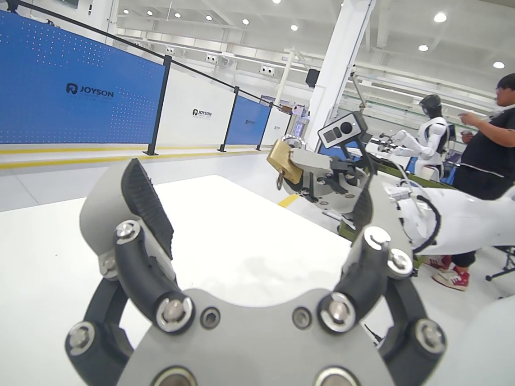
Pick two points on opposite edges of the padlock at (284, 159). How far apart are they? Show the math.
True size ≈ 4.7 cm
Opposite edges: (272, 147), (301, 176)
Size in pixels = √((301 - 272)² + (176 - 147)²) = 41 px
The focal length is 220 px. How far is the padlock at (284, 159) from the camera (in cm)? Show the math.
Depth = focal length · true size / size in pixels = 220 · 4.7 / 41 = 25.2 cm
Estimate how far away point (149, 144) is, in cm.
255.1
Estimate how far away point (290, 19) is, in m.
7.154
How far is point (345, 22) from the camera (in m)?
5.490
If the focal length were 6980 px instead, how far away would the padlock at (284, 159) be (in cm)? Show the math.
Depth = focal length · true size / size in pixels = 6980 · 4.7 / 41 = 800.1 cm
